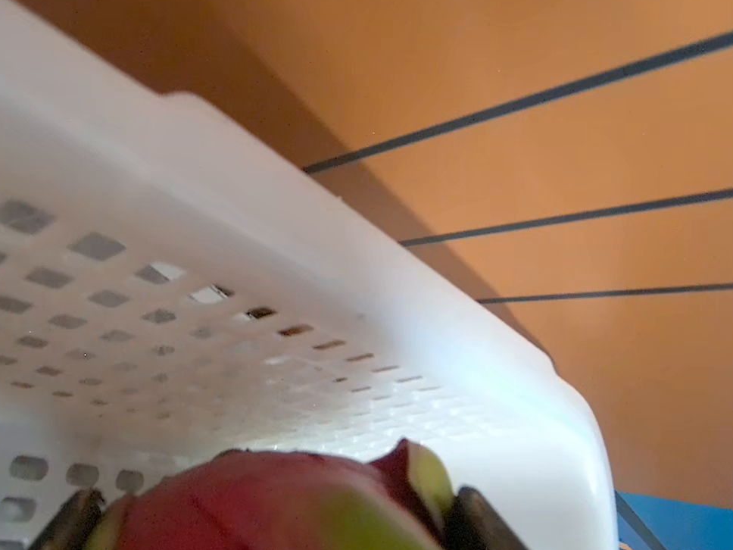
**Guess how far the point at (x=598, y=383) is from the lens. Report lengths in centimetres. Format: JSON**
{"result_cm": 21.2}

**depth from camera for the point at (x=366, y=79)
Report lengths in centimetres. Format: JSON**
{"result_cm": 10.9}

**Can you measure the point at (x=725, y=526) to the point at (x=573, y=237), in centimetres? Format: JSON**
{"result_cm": 27.1}

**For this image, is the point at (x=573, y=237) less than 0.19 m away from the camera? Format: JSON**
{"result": true}

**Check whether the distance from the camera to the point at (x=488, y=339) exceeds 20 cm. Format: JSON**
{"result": false}

